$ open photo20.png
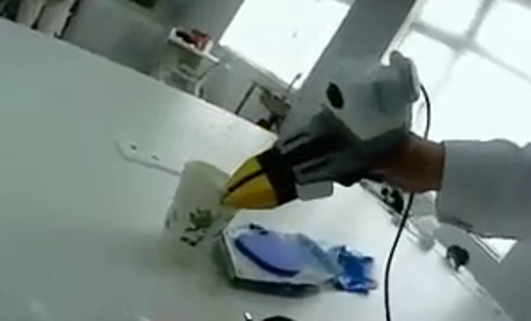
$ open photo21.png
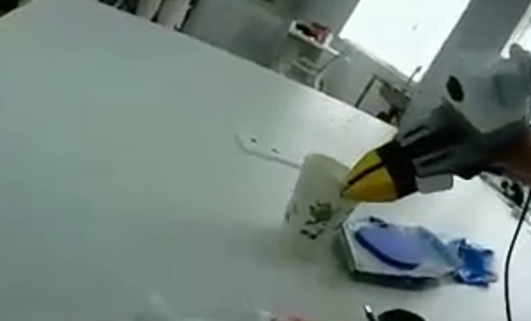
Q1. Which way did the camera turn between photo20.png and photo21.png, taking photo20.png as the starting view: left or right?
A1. left

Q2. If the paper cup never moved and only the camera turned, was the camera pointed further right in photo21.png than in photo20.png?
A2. no

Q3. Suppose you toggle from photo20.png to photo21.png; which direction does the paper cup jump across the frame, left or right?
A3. right

